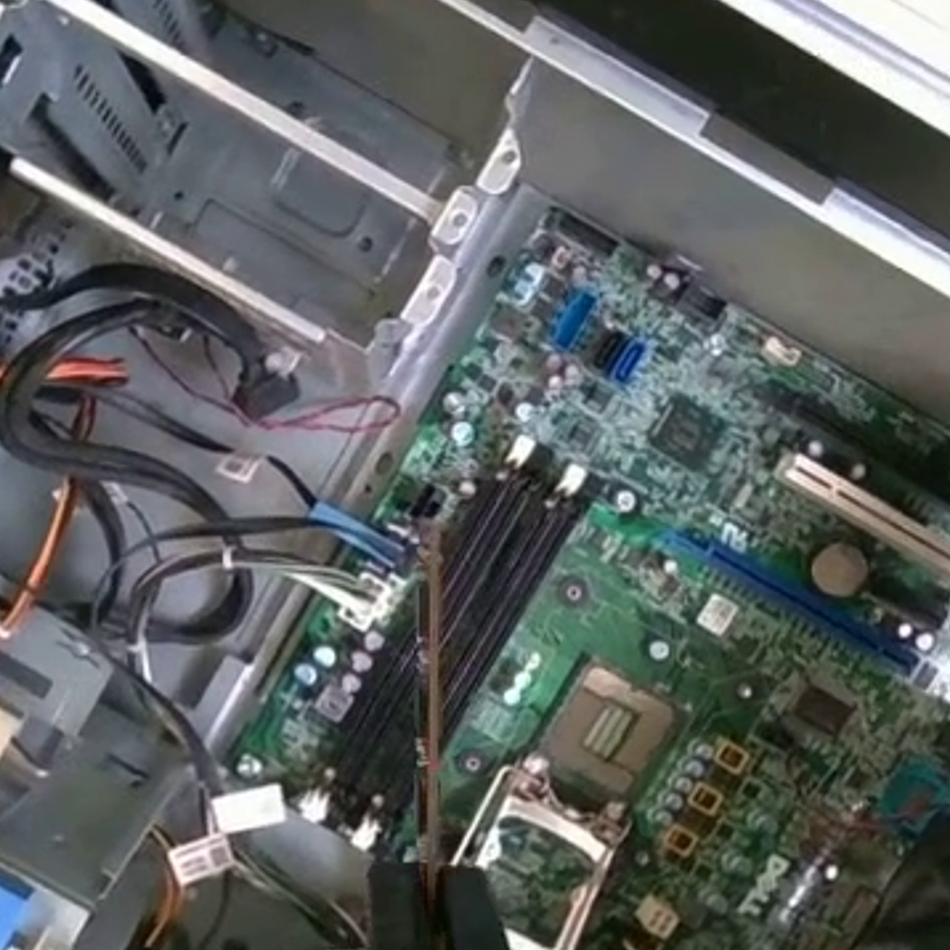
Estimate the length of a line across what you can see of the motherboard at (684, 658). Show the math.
True span: about 24.3 cm
Opposite edges: (521, 933), (853, 374)
Span in the image = sqrt((853 - 521)^2 + (933 - 374)^2) = 650 px
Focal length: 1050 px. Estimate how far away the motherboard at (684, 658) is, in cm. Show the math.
Depth = focal length * true span / span in the image = 1050 * 24.3 / 650 = 39.3 cm
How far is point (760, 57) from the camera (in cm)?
22.4
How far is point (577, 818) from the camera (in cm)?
39.5
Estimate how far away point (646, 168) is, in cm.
30.8
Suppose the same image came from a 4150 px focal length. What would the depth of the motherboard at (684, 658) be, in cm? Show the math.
Depth = focal length * true span / span in the image = 4150 * 24.3 / 650 = 155.1 cm
